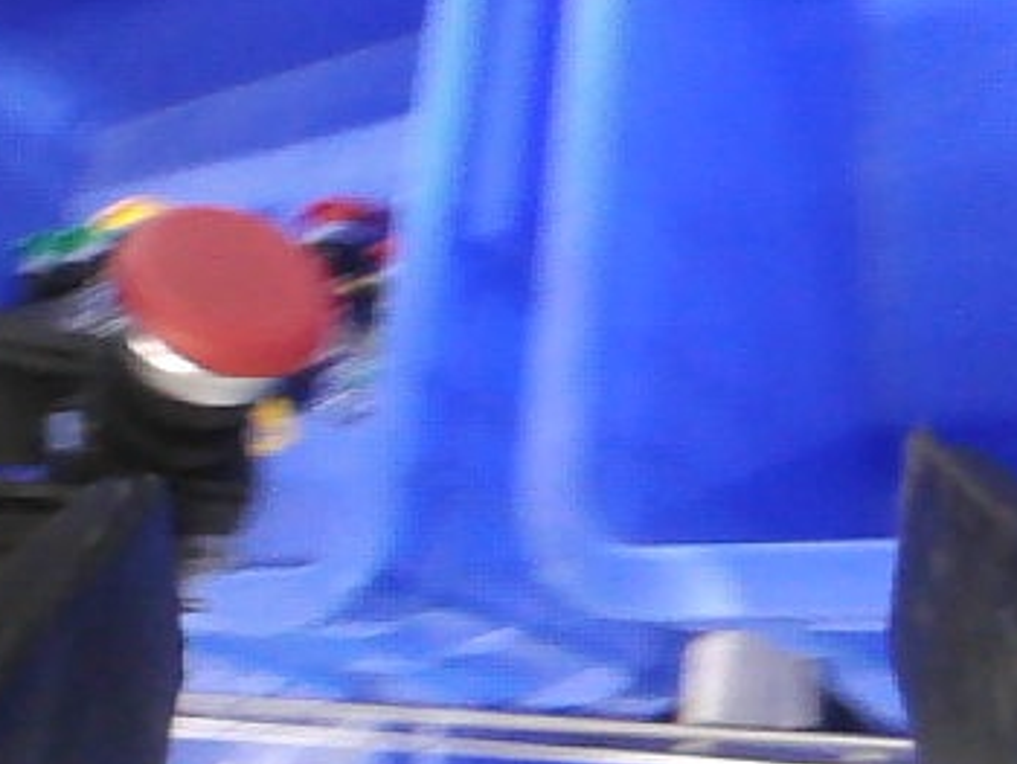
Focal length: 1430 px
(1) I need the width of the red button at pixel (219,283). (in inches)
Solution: About 1.4 inches.
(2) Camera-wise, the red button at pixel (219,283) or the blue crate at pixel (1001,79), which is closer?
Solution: The red button.
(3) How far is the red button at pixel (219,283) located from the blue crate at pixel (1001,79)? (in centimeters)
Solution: About 34.1 centimeters.
